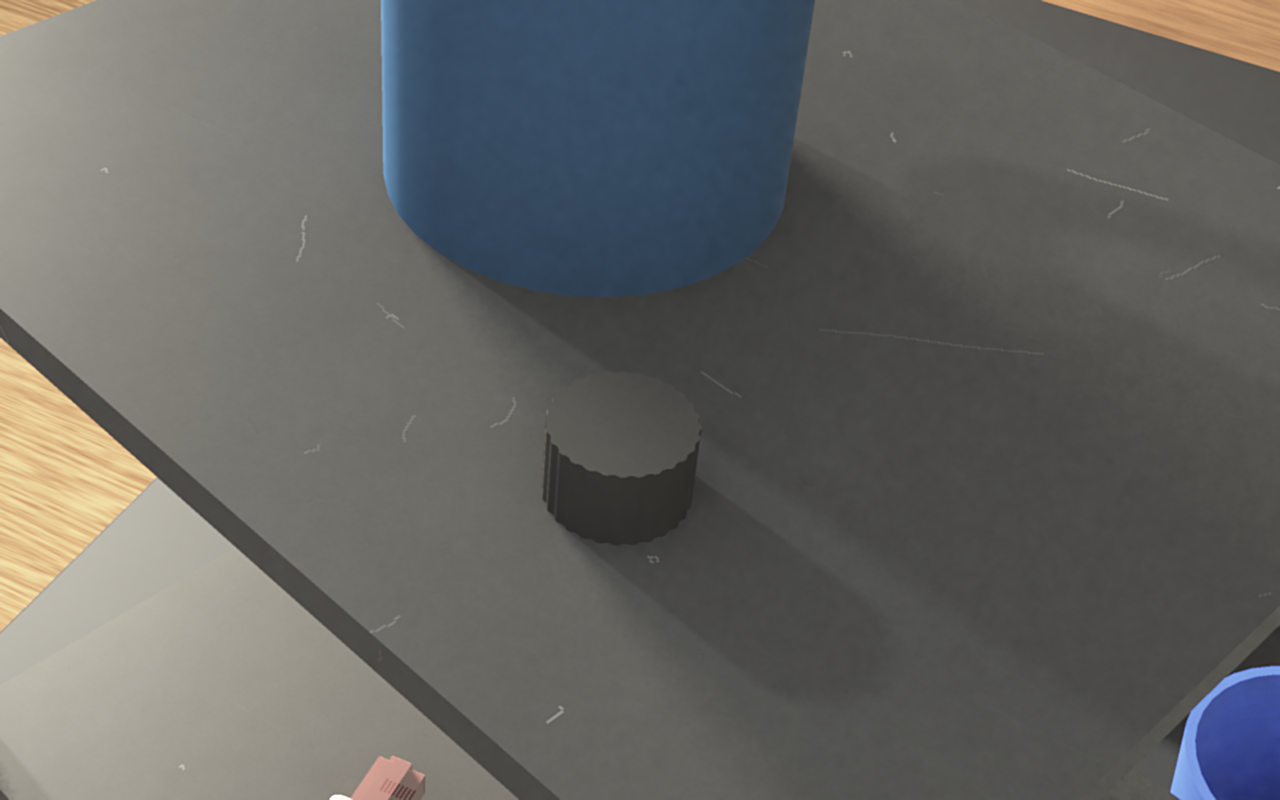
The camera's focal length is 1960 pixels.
Comparing how far point (785, 478) and point (1262, 690) are from the camera, the farther is point (1262, 690).
From the lens, point (1268, 661) is about 72.8 centimeters away.
Point (1250, 762) and point (1268, 661) are 13.5 centimeters apart.
Looking through the camera, point (1250, 762) is about 60.2 centimeters away.
From the lens, point (1202, 745) is about 58.4 centimeters away.
